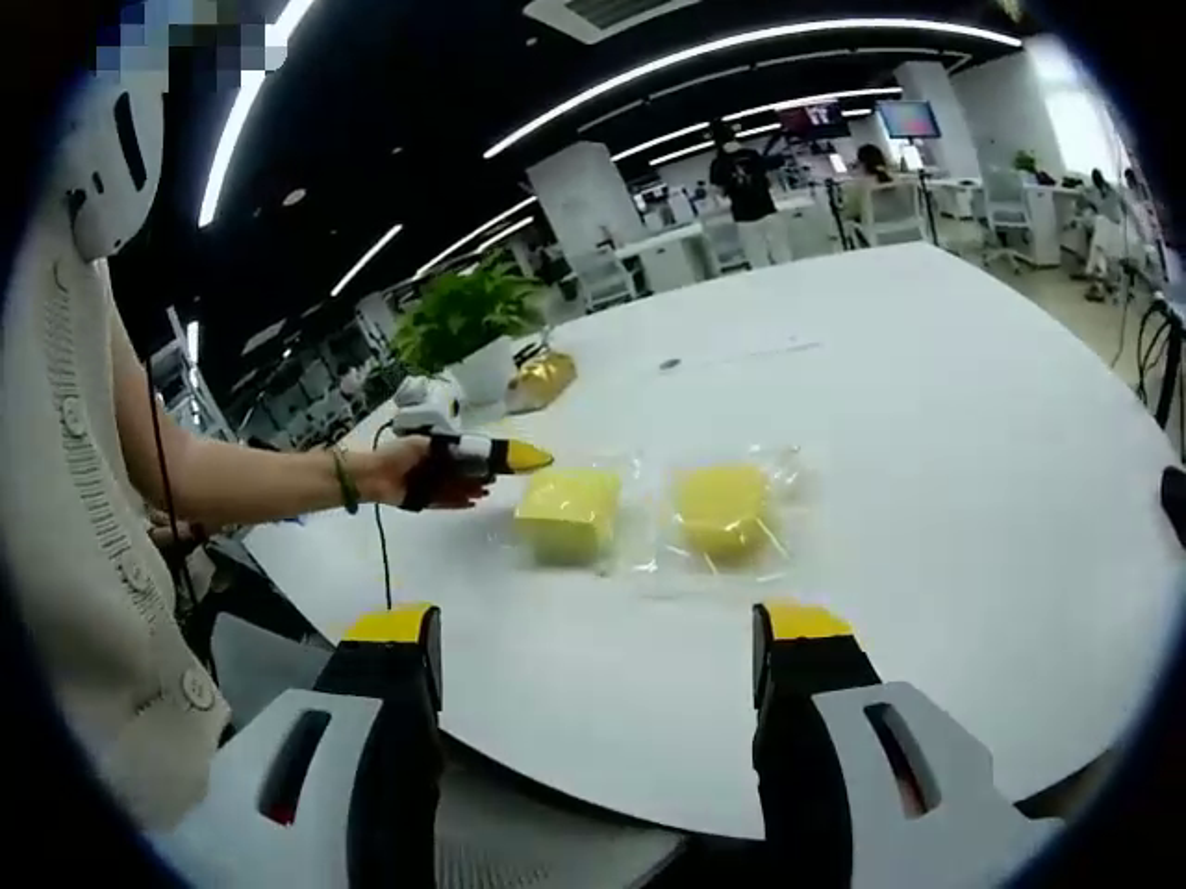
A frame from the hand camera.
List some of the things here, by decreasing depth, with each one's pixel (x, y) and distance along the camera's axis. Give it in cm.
1. office chair: [605, 282], 341.0 cm
2. office chair: [721, 234], 273.8 cm
3. green potted plant: [464, 325], 76.7 cm
4. yellow sponge: [567, 515], 34.7 cm
5. yellow sponge: [719, 510], 28.1 cm

